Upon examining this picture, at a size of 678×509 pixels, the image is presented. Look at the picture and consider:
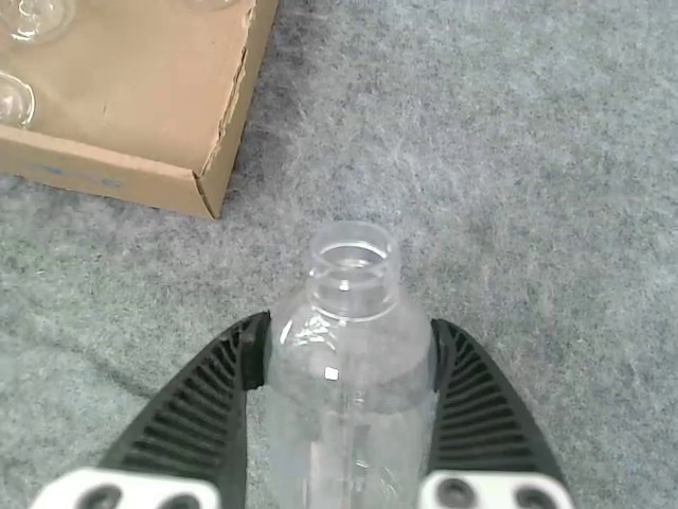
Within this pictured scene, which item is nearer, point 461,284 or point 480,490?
point 480,490

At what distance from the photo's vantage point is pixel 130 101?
0.755ft

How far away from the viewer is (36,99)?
225mm

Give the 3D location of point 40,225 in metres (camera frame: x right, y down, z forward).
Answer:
(-0.136, -0.013, 0.212)

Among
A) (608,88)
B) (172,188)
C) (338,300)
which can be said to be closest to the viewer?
(338,300)

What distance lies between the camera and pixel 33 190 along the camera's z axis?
216 mm

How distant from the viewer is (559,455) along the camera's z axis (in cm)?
20.7

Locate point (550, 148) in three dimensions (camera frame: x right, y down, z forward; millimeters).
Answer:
(105, -55, 249)

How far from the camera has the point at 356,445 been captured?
0.136 meters

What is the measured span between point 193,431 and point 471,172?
0.624 ft

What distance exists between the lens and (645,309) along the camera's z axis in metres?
0.230

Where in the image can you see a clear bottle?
[352,264]

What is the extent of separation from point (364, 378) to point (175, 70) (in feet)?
0.617

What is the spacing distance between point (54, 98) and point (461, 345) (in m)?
0.220

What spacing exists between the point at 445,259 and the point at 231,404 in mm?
147

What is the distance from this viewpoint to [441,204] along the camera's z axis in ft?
0.766

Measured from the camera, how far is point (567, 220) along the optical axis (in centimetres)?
23.9

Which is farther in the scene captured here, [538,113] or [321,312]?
[538,113]
